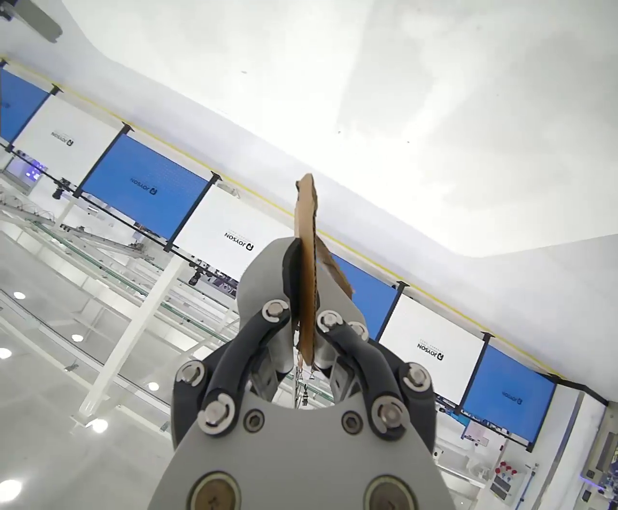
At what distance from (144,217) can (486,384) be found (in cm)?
457.3

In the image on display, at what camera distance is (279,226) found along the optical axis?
2.77 meters

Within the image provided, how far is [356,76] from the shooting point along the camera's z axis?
0.900ft

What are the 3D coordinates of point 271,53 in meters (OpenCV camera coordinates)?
(-0.040, -0.283, 0.302)

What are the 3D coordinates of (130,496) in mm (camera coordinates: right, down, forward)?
(-2600, 3574, 3100)

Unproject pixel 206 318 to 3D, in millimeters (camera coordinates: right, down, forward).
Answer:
(-2359, 1424, 5753)

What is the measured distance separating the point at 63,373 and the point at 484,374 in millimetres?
5931

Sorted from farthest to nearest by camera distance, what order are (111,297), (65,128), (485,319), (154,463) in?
(111,297) → (154,463) → (65,128) → (485,319)

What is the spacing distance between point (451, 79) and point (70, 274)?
6811 mm

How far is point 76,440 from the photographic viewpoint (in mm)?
3115

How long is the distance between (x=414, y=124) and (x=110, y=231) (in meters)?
6.77

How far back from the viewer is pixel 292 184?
202.3 cm

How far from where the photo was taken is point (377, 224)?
186.9 centimetres

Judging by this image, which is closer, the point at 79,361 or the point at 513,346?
the point at 513,346

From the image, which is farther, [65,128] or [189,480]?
[65,128]

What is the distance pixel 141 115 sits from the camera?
2384 mm

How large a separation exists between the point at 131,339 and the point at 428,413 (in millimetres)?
3468

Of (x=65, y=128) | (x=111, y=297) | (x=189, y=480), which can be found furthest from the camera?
(x=111, y=297)

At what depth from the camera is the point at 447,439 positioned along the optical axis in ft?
12.28

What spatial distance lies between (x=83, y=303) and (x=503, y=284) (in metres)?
6.91

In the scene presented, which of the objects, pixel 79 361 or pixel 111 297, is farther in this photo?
pixel 111 297

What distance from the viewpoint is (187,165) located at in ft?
9.33

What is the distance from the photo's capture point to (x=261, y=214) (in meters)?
2.79
